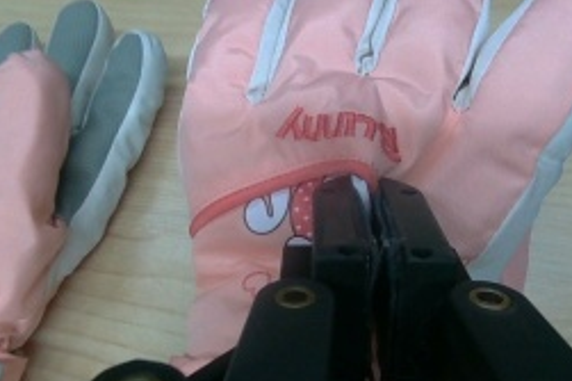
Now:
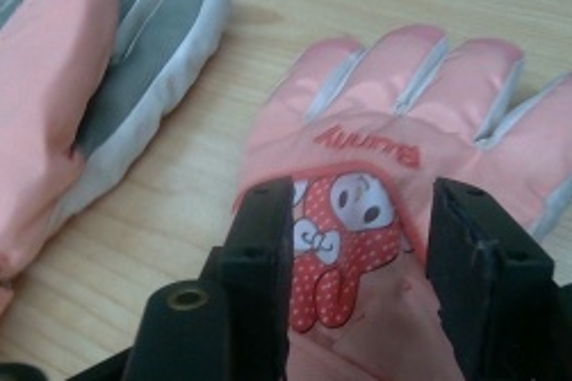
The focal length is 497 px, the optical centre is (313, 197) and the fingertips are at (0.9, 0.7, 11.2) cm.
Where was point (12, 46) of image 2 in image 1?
out of view
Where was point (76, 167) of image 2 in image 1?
[61, 233]
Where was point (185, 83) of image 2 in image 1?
[141, 137]
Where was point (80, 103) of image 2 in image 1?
[54, 175]
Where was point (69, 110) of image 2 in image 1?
[45, 183]
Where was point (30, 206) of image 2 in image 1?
[28, 275]
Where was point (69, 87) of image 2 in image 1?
[41, 163]
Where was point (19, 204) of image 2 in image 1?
[18, 275]
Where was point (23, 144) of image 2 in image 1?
[11, 222]
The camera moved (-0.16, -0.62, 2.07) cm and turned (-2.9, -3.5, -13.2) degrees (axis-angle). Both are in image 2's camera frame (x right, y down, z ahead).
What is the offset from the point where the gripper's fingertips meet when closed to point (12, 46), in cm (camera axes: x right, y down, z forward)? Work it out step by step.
Same point in image 1: out of view, so can't triangulate
Depth by eye: about 15.0 cm
Right of the camera = (x - centre x) * depth / focal length = (12 - 313) * 15.0 / 497 = -9.1 cm
Down from the camera = (y - centre y) * depth / focal length = (46 - 197) * 15.0 / 497 = -4.6 cm
Offset = (right, down, depth) - fingertips = (-9.1, -4.6, 15.0) - (0.9, 0.7, 11.2) = (-10.0, -5.3, 3.8) cm
Between the fingers? no
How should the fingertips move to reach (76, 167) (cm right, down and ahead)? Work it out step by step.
Same point in image 1: (61, 233)
Lens distortion: small
Without the rotation = (61, 233) rotated by (2.9, 3.5, 13.2) degrees = (99, 154)
Disparity in x = 99 - 76 = 23 px
Pixels from centre = 99 - 313 = -214 px
Depth = (focal length * move right - pixels from centre * move ahead) / disparity = (497 * (-0.16) - (-214) * 2.07) / 23 = (-79.52 - (-442.98)) / 23 = 363.46 / 23 = 15.8 cm
Right of the camera = (x - centre x) * depth / focal length = (76 - 313) * 15.8 / 497 = -7.5 cm
Down from the camera = (y - centre y) * depth / focal length = (167 - 197) * 15.8 / 497 = -1.0 cm
Offset = (right, down, depth) - fingertips = (-7.5, -1.0, 15.8) - (0.9, 0.7, 11.2) = (-8.4, -1.7, 4.6) cm
Between the fingers? no
